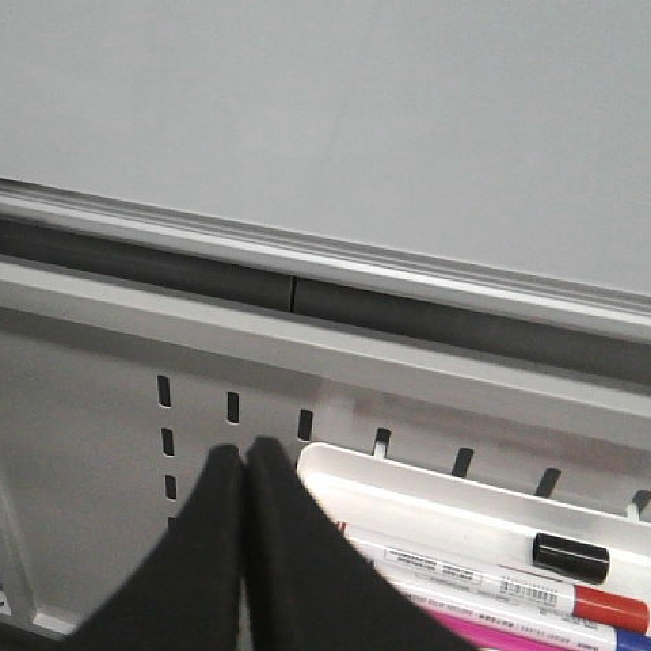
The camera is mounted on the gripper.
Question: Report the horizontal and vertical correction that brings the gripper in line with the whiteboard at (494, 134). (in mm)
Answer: Right: 87 mm and up: 47 mm.

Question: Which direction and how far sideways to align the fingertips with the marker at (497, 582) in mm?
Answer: Right: 117 mm.

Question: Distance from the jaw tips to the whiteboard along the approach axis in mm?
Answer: ~139 mm.

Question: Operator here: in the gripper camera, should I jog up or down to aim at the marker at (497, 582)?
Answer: Down.

